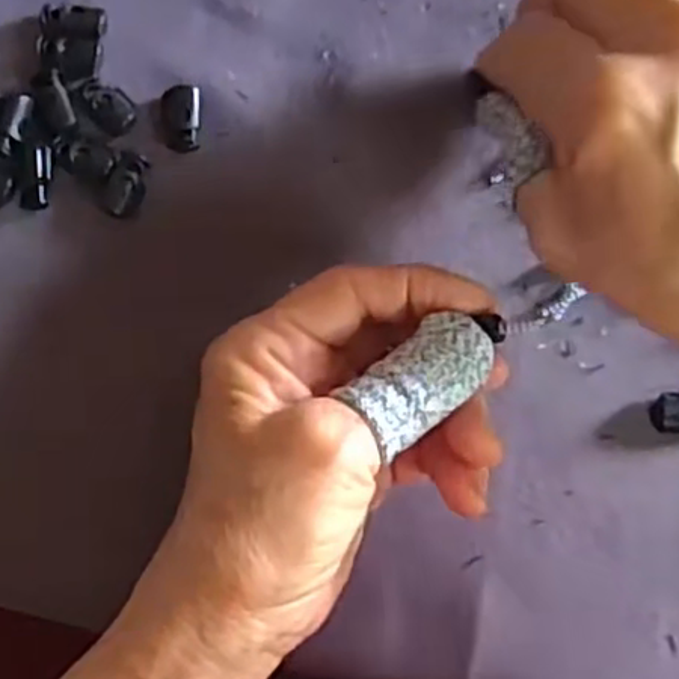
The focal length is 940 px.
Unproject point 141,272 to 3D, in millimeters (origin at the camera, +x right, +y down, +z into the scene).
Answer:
(-64, -22, 296)

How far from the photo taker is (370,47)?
30.6 centimetres

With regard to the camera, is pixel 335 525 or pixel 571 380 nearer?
pixel 335 525

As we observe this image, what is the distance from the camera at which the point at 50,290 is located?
291 millimetres

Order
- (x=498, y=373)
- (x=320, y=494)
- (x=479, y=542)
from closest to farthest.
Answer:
(x=320, y=494) → (x=498, y=373) → (x=479, y=542)

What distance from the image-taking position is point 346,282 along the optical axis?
26.0 centimetres

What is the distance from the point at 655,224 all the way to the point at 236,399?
0.361 ft

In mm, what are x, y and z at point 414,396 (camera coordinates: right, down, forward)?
(19, 14, 247)

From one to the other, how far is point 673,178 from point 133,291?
16.0 cm

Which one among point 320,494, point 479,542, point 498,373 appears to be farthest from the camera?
point 479,542

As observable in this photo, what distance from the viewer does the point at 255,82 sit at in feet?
0.986

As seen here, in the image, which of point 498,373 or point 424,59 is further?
point 424,59

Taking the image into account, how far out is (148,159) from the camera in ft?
0.962

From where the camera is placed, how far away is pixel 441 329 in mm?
257

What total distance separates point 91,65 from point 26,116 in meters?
0.026

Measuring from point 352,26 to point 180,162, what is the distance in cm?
7.2

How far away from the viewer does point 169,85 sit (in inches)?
11.67

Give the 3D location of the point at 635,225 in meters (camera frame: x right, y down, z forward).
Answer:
(0.070, -0.028, 0.237)

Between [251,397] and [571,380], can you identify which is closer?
[251,397]

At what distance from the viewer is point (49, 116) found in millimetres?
289

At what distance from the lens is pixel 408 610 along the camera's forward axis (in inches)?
11.69

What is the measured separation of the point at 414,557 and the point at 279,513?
8.5 cm

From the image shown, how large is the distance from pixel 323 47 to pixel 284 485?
15.1cm
